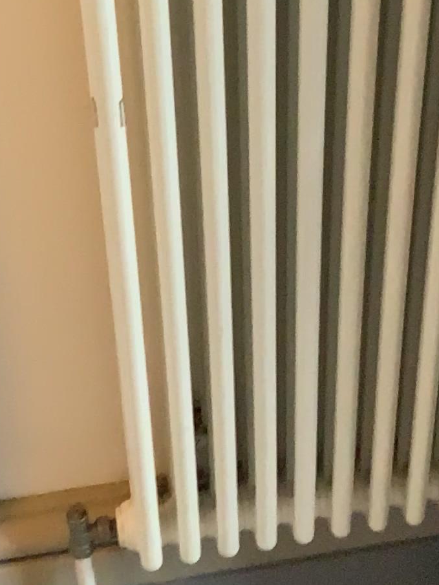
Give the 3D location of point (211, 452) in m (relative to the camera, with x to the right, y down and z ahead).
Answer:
(-0.01, 0.18, 1.16)

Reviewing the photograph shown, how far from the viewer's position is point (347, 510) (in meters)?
1.25

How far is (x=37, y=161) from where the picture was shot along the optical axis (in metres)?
1.05

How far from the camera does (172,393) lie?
111cm

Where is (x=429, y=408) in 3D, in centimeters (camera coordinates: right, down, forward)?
(24, 13, 119)

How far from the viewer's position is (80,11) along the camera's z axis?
0.90 metres

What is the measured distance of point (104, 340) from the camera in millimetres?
1207

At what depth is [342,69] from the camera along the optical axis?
3.10ft

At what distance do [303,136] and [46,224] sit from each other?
30 centimetres

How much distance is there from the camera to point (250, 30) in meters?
0.87

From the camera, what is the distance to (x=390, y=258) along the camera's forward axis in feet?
3.53

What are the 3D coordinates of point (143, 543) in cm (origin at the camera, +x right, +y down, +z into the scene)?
(-9, 30, 126)

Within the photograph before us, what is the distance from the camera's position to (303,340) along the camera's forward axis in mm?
1104
